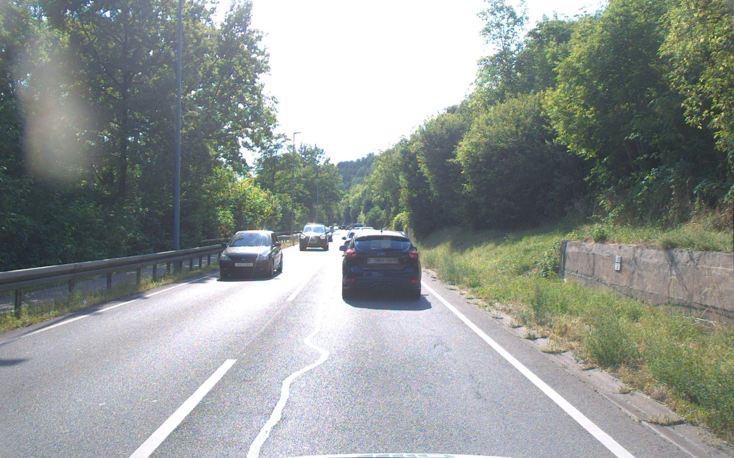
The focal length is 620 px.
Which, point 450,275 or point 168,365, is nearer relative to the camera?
point 168,365

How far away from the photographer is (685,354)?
6.90 m

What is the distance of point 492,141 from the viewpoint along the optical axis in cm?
2716

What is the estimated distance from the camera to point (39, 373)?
6567mm

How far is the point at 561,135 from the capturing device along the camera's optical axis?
20828 mm

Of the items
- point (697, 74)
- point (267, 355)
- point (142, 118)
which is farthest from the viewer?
point (142, 118)

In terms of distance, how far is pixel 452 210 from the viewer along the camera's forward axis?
125ft

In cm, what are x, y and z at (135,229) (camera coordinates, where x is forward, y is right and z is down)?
(2440, -937, 14)

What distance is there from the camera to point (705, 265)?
8724 millimetres

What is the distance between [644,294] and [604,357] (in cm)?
372

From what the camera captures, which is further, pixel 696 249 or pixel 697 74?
pixel 697 74

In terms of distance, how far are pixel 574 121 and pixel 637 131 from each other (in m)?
2.41

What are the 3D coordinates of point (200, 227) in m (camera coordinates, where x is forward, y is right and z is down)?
(34.76, -9.73, 0.10)

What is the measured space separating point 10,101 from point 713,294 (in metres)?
18.4

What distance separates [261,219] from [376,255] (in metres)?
42.2

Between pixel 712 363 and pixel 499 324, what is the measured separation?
12.5ft

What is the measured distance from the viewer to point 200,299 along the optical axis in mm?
13277

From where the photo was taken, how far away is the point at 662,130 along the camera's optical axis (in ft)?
50.6

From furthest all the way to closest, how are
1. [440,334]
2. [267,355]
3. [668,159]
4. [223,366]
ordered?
1. [668,159]
2. [440,334]
3. [267,355]
4. [223,366]

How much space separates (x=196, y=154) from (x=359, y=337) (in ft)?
77.4

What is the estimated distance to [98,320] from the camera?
408 inches

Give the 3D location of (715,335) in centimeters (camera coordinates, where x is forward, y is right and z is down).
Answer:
(781, 433, 133)

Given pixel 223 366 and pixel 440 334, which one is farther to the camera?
pixel 440 334
